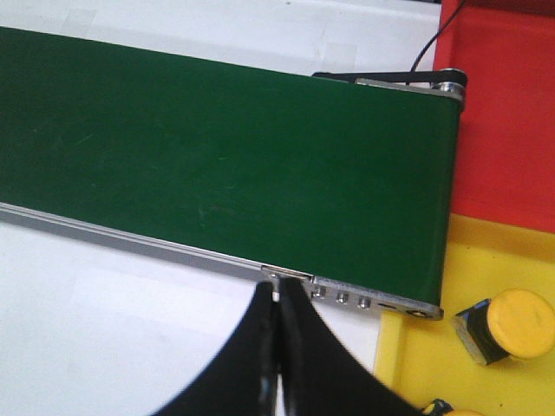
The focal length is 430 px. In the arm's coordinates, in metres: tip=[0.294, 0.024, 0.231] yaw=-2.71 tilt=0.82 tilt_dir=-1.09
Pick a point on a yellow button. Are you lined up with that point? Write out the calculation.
Yellow button: pixel (521, 316)
Going straight down, the gripper lands at: (297, 365)
Gap right in the image ≈ 0.128 m
Gap up in the image ≈ 0.022 m
Image right, in the arm's axes = (cos(yaw), sin(yaw)) = (cos(-2.71), sin(-2.71)) = (-0.908, -0.418)
Image up, in the arm's axes = (-sin(yaw), cos(yaw)) = (0.418, -0.908)
Move = gap right * image right + gap up * image up = 0.128 * (-0.908, -0.418) + 0.022 * (0.418, -0.908) = (-0.107, -0.073) m
New position = tip + move = (0.294, 0.024) + (-0.107, -0.073) = (0.187, -0.049) m
Distance to move = sqrt((-0.107)^2 + (-0.073)^2) = 0.130 m
Lined up (within 0.02 m)? 0.130 >= 0.02, so no
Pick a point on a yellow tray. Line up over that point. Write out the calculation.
Yellow tray: pixel (425, 363)
Going straight down, the gripper lands at: (297, 365)
Gap right in the image ≈ 0.091 m
Gap up in the image ≈ 0.006 m
Image right, in the arm's axes = (cos(yaw), sin(yaw)) = (cos(-2.71), sin(-2.71)) = (-0.908, -0.418)
Image up, in the arm's axes = (-sin(yaw), cos(yaw)) = (0.418, -0.908)
Move = gap right * image right + gap up * image up = 0.091 * (-0.908, -0.418) + 0.006 * (0.418, -0.908) = (-0.080, -0.043) m
New position = tip + move = (0.294, 0.024) + (-0.080, -0.043) = (0.214, -0.019) m
Distance to move = sqrt((-0.080)^2 + (-0.043)^2) = 0.091 m
Lined up already (within 0.02 m)? 0.091 >= 0.02, so no
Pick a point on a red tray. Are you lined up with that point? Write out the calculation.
Red tray: pixel (499, 41)
Going straight down, the gripper lands at: (297, 365)
Gap right in the image ≈ 0.201 m
Gap up in the image ≈ 0.290 m
Image right, in the arm's axes = (cos(yaw), sin(yaw)) = (cos(-2.71), sin(-2.71)) = (-0.908, -0.418)
Image up, in the arm's axes = (-sin(yaw), cos(yaw)) = (0.418, -0.908)
Move = gap right * image right + gap up * image up = 0.201 * (-0.908, -0.418) + 0.290 * (0.418, -0.908) = (-0.061, -0.347) m
New position = tip + move = (0.294, 0.024) + (-0.061, -0.347) = (0.233, -0.323) m
Distance to move = sqrt((-0.061)^2 + (-0.347)^2) = 0.352 m
Lined up (within 0.02 m)? 0.352 >= 0.02, so no
